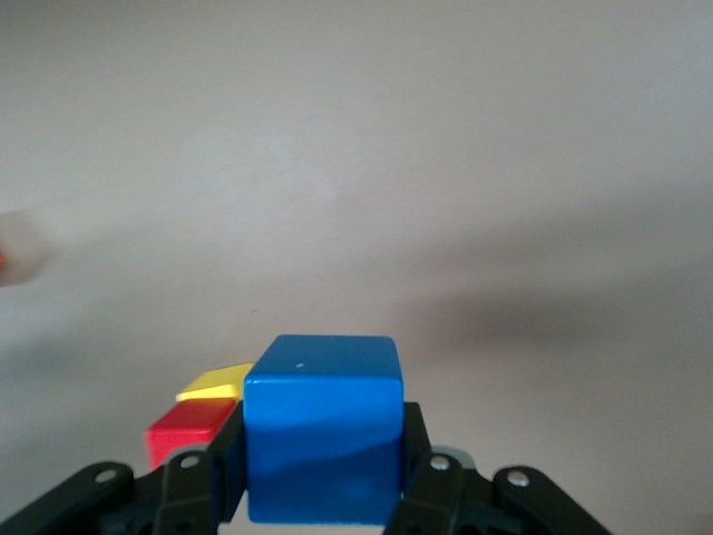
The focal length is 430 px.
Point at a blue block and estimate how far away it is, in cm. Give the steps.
Position in the image: (324, 443)
Edges: (246, 428), (402, 431)
Apparent size = sqrt((402 - 246)^2 + (431 - 428)^2) = 156 px
True size: about 4.8 cm
Depth = focal length * true size / apparent size = 430 * 4.8 / 156 = 13.2 cm
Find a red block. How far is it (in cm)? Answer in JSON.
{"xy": [184, 431], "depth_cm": 29.0}
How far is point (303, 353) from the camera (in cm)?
15.1
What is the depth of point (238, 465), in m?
0.130
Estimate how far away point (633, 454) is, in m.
0.352
